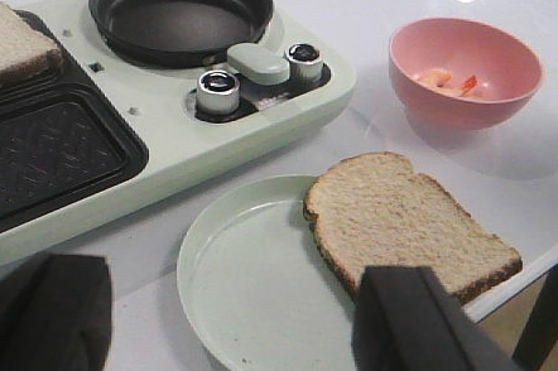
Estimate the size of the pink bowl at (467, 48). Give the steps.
Real span ≈ 13.3 cm
Opposite edges: (390, 73), (542, 73)
Span in the image = 542 − 390 = 152 px
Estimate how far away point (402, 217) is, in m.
0.452
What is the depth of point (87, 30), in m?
0.552
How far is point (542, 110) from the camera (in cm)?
60.4
